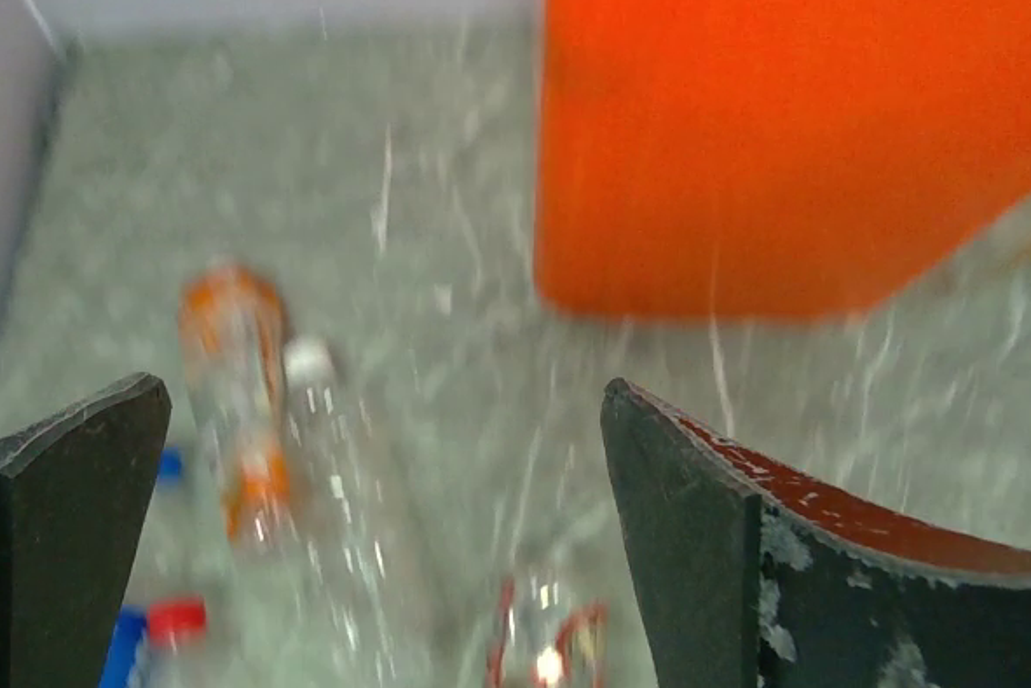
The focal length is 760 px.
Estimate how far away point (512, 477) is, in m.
0.472
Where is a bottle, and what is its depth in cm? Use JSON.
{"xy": [232, 315], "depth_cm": 48.1}
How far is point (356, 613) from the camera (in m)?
0.445
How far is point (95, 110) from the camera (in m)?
0.635
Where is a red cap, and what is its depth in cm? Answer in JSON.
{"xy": [177, 615], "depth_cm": 41.2}
